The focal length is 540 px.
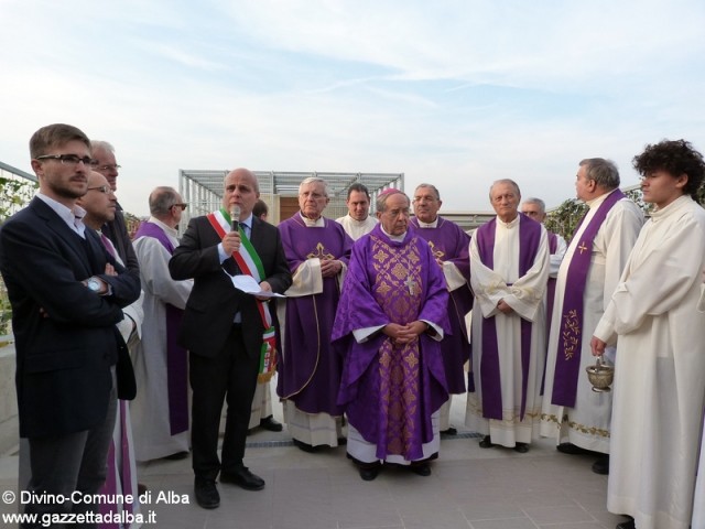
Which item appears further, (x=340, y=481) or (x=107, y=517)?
(x=340, y=481)

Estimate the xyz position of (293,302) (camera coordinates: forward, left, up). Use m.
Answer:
(4.48, 0.49, -0.31)

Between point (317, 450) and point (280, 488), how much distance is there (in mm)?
809

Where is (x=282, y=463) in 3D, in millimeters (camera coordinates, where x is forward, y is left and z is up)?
(4133, 532, -1512)

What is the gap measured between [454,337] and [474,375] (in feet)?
1.33

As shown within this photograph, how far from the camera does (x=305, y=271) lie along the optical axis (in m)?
4.39

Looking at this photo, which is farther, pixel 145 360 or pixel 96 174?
pixel 145 360

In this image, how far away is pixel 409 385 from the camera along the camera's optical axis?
3824mm

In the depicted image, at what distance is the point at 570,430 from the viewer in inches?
165

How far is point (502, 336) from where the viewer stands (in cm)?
445

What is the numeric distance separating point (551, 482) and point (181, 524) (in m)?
2.46

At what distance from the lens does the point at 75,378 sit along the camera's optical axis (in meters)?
2.05

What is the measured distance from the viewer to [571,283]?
4203 millimetres

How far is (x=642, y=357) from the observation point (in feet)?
9.78

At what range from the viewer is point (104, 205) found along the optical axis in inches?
105

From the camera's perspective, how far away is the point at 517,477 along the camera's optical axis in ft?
12.7

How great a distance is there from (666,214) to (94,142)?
3.32 m

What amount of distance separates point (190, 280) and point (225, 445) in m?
1.28

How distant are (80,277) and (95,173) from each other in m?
0.69

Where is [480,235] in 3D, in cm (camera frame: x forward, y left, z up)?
(469, -111, 25)

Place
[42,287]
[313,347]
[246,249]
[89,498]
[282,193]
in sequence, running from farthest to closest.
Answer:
[282,193] > [313,347] > [246,249] > [89,498] > [42,287]

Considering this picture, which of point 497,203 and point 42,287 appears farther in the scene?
point 497,203

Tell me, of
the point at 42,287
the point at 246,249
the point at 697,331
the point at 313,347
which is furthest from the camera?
the point at 313,347
